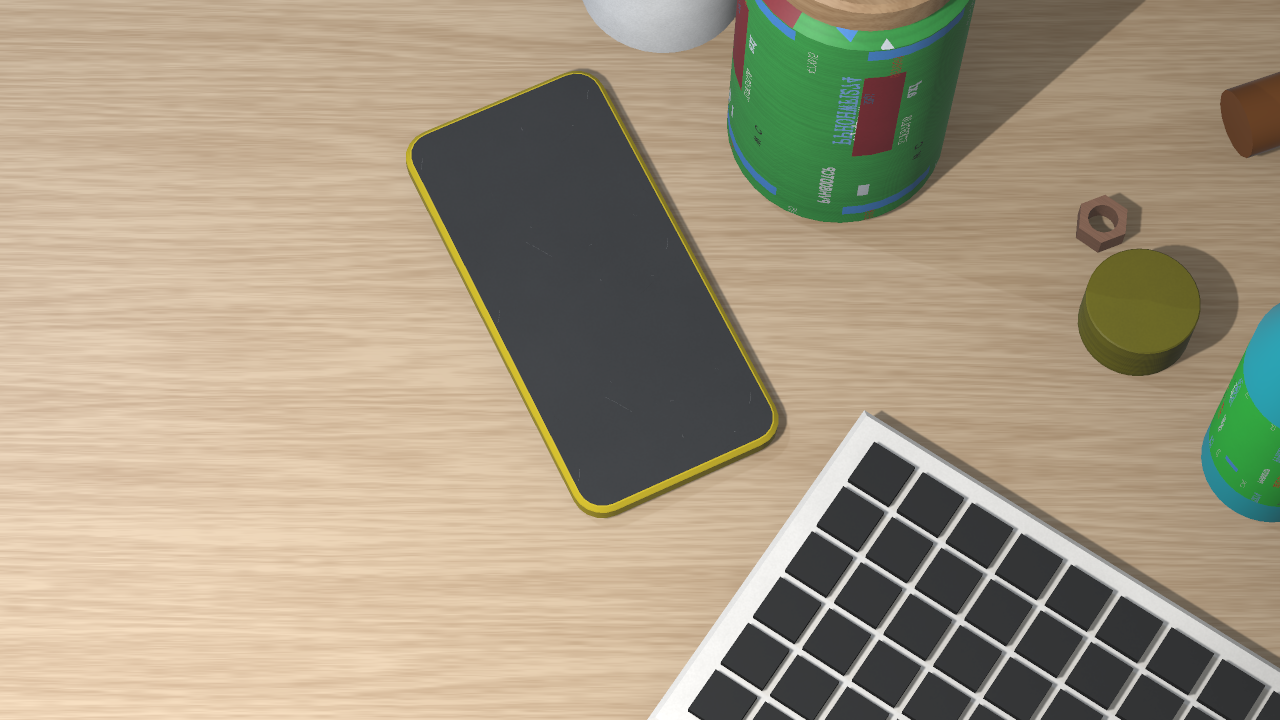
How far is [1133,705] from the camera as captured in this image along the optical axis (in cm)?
102.1

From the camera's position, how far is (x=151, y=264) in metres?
1.09

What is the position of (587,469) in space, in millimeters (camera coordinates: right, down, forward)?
(-17, 36, 1060)

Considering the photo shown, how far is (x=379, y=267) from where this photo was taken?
1096 millimetres

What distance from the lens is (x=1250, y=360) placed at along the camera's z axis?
99.3 centimetres

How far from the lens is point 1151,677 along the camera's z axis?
40.49 inches

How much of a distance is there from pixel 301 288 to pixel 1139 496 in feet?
0.96

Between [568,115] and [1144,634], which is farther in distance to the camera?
[568,115]

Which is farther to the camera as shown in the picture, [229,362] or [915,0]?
[229,362]

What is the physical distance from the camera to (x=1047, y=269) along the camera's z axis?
1.10 meters

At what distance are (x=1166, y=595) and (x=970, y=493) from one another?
0.240 feet

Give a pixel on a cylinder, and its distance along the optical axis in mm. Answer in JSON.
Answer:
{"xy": [1138, 312], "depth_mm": 1071}

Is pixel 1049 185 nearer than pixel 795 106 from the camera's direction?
No

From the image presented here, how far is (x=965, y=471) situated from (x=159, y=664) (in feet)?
0.90

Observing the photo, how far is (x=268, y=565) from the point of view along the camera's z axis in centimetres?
105.4

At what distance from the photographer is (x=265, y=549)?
1056 millimetres

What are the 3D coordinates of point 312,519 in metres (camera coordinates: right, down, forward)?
(-0.109, 0.053, 1.060)

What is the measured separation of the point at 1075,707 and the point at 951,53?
8.37 inches
